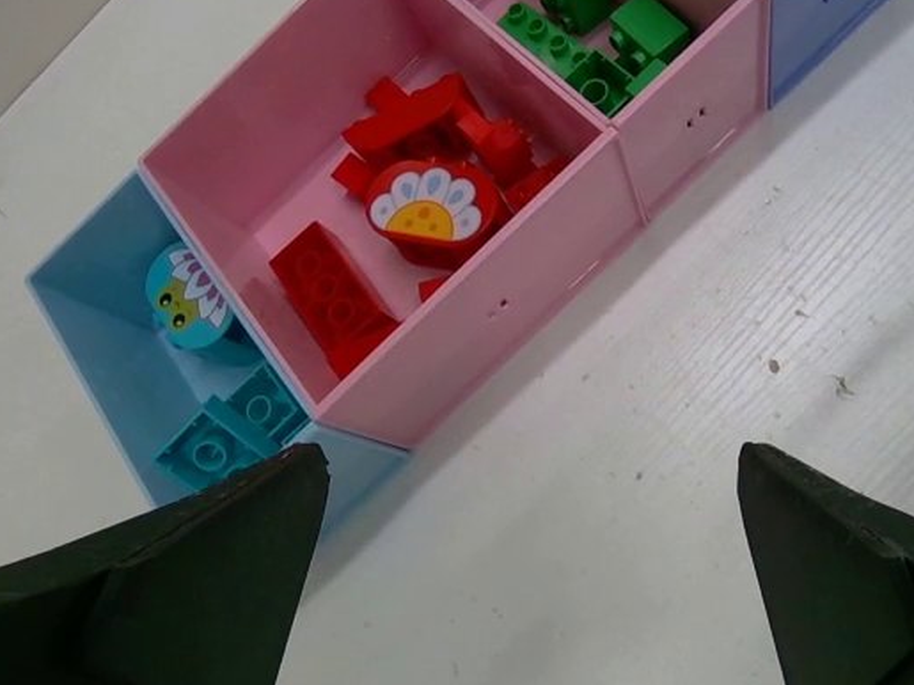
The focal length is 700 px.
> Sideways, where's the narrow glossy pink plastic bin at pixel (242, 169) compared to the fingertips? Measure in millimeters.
For the narrow glossy pink plastic bin at pixel (242, 169): 147 millimeters left.
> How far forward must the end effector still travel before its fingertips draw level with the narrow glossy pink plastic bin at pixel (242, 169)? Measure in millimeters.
About 215 millimeters.
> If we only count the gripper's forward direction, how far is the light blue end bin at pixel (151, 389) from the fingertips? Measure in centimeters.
I'd say 11.8 centimeters.
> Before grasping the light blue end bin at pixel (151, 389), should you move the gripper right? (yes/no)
no
